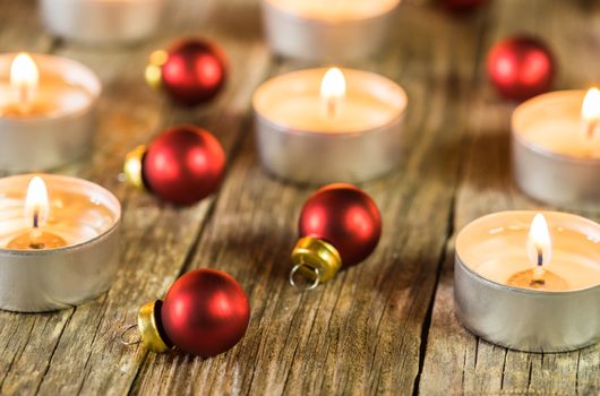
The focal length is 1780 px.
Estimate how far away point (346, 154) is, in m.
0.449
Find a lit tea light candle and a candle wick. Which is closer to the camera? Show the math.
Lit tea light candle: pixel (330, 125), depth ≈ 47.2 cm
Candle wick: pixel (538, 269), depth ≈ 39.7 cm
Depths: 39.7 < 47.2
Closer to the camera: candle wick
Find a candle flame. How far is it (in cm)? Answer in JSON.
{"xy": [539, 242], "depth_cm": 39.2}
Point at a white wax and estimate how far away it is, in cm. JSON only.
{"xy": [313, 108], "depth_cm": 48.1}
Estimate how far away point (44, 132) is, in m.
0.452
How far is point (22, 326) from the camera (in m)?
0.391
